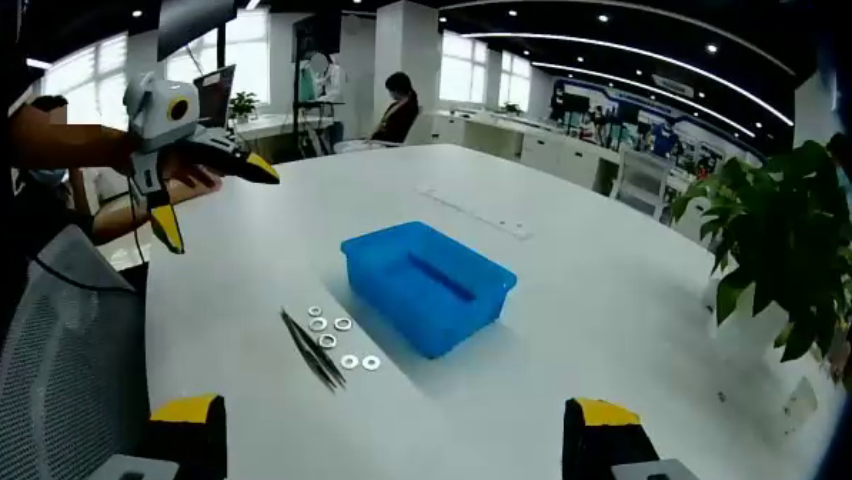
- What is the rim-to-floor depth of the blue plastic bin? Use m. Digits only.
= 0.050
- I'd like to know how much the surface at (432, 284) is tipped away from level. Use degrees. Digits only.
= 2
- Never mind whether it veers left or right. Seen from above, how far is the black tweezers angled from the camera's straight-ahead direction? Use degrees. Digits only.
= 53
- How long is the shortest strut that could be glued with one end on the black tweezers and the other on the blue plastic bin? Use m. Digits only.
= 0.068
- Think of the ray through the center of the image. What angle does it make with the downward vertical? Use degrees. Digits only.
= 63
